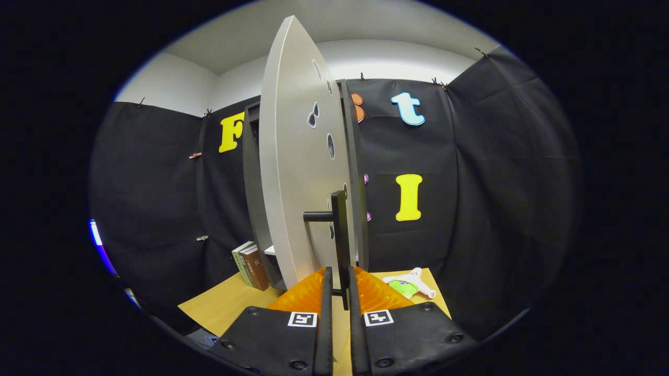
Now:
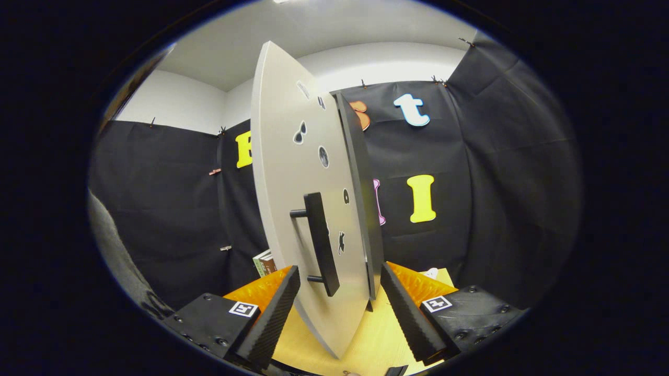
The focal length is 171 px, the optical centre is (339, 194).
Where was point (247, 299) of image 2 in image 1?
on the gripper
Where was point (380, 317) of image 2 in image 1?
hidden
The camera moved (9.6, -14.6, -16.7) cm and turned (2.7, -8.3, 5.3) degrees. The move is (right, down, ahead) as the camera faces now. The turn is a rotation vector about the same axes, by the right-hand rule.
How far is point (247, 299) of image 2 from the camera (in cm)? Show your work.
Match in image 1: it moves with the camera, so can't triangulate
Depth by eye: about 7.9 cm
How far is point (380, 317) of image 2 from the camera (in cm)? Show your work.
Match in image 1: hidden, so can't triangulate
Depth by eye: about 48.1 cm
